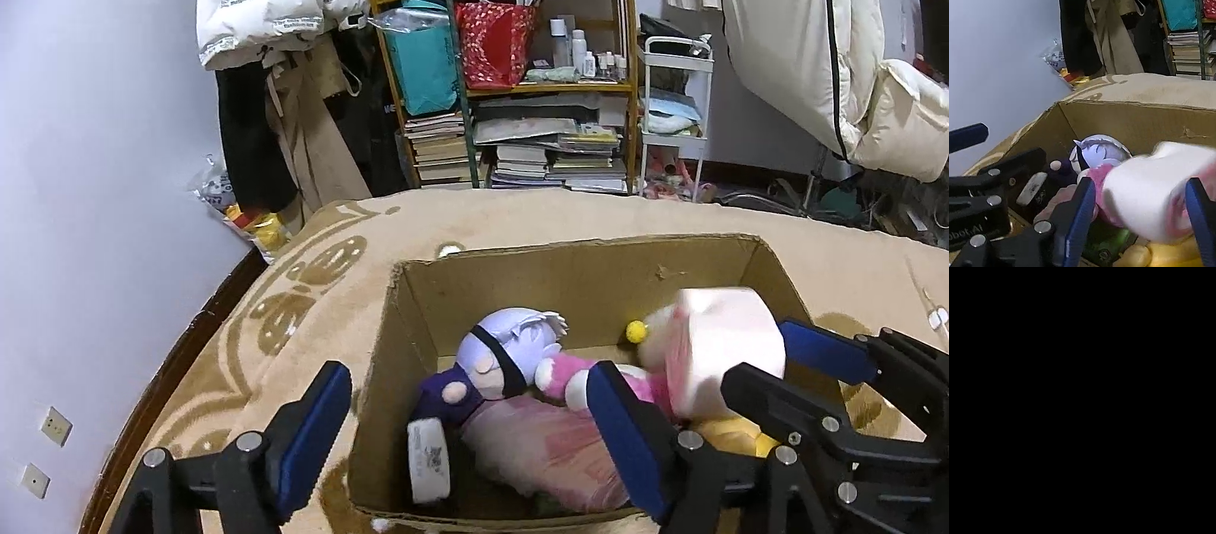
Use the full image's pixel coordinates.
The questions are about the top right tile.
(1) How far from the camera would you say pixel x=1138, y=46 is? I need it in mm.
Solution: about 1115 millimeters
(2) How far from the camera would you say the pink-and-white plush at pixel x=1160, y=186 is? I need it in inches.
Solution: about 4.3 inches
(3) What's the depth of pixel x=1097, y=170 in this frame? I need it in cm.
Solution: about 20.1 centimeters
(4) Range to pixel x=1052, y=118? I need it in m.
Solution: about 0.288 meters
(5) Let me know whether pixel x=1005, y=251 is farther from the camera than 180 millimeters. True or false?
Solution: false
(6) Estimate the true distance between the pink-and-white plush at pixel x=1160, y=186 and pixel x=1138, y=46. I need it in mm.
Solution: about 1143 millimeters
